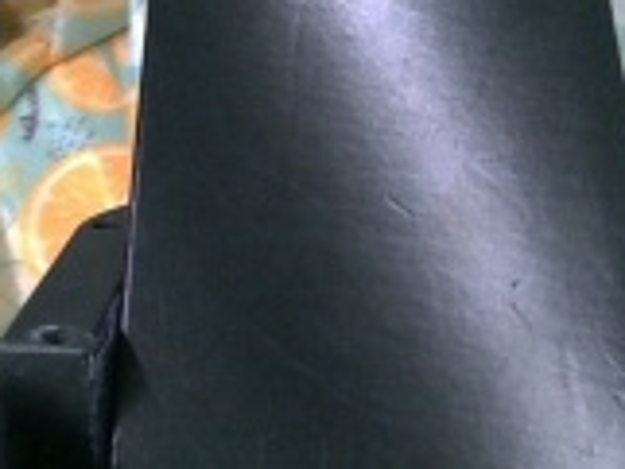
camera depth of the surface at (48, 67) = 10 inches
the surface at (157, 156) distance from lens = 3 inches
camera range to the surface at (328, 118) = 3 inches
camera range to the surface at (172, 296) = 3 inches
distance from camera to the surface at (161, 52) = 4 inches
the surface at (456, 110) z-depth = 3 inches
